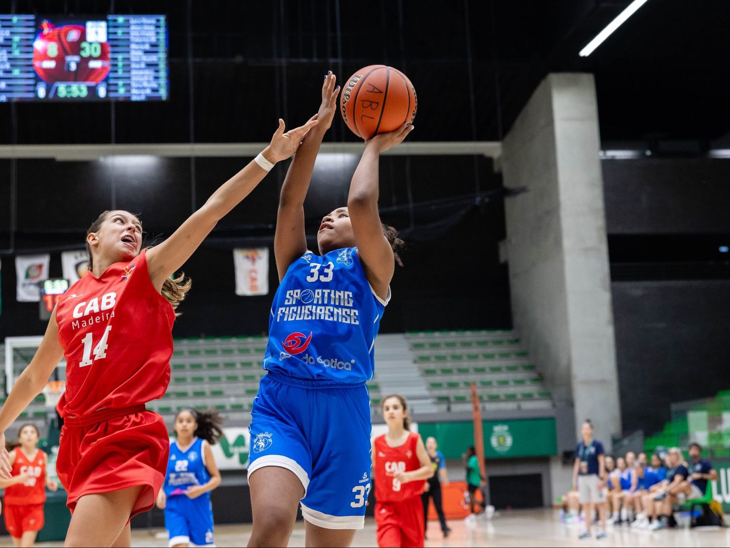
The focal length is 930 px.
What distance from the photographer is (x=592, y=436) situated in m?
19.0

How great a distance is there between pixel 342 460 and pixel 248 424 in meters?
16.1

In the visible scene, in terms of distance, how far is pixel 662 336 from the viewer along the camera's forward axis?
21.9 meters

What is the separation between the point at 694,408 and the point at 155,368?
1556 centimetres

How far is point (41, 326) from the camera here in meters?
23.5

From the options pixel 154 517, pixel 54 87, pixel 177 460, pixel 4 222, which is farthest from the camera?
pixel 4 222

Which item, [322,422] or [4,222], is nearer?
[322,422]

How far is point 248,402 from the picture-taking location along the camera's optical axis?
804 inches

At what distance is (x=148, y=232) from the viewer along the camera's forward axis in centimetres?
2256

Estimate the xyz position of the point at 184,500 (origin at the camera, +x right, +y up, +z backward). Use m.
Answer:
(-1.54, -1.93, -7.96)

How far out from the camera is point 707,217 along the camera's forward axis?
22195 mm

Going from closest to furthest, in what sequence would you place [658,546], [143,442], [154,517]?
[143,442] → [658,546] → [154,517]

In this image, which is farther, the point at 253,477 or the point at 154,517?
the point at 154,517

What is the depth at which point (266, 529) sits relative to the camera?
10.3 ft

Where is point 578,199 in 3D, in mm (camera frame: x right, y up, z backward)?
(4697, 1650, -20420)

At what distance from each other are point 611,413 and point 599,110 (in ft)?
24.6

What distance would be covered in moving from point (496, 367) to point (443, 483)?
20.9 feet

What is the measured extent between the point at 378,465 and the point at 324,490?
407 cm

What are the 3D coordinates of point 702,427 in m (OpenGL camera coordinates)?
(6.06, -2.76, -16.64)

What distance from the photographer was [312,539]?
3510 millimetres

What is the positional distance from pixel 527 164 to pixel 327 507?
64.2 feet

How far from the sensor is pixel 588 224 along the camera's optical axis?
2039 cm

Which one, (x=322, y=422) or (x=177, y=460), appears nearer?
(x=322, y=422)
